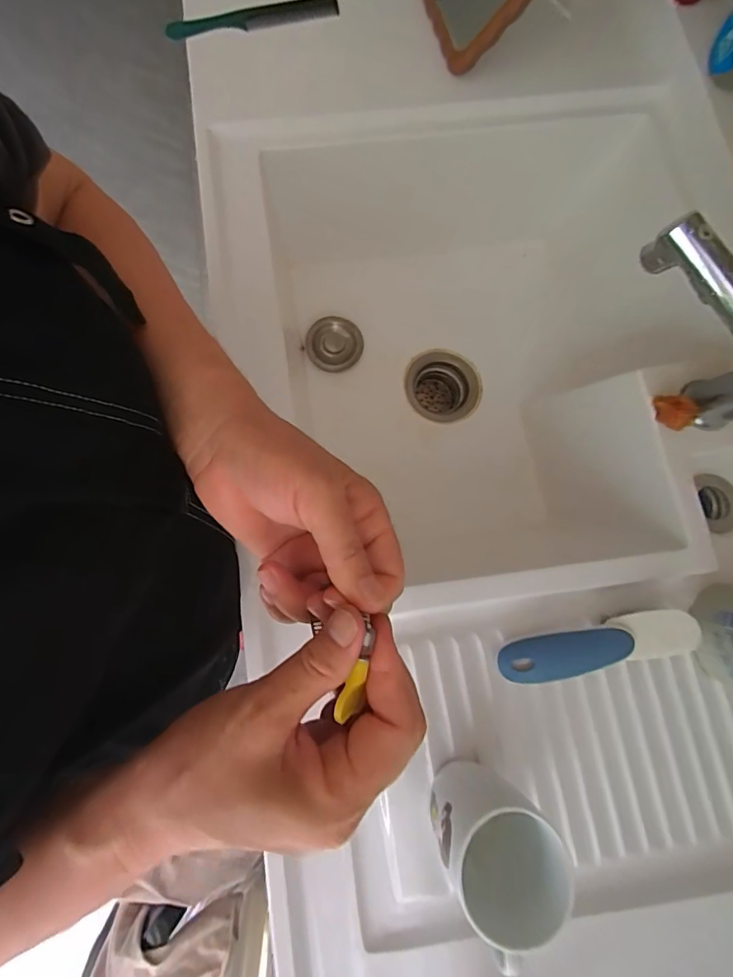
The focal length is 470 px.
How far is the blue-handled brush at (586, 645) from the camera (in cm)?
41.4
